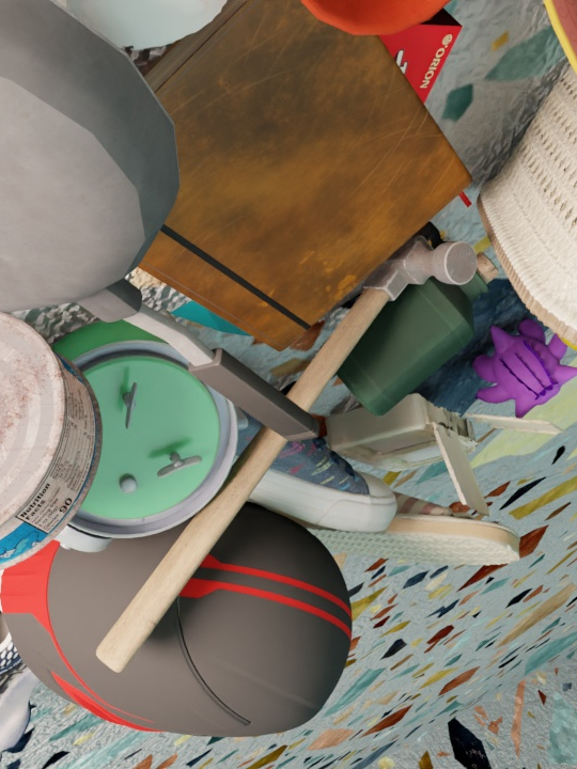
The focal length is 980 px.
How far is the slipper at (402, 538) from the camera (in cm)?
85.9
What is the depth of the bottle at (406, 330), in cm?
68.7
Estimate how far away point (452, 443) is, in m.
0.820
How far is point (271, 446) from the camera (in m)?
0.599
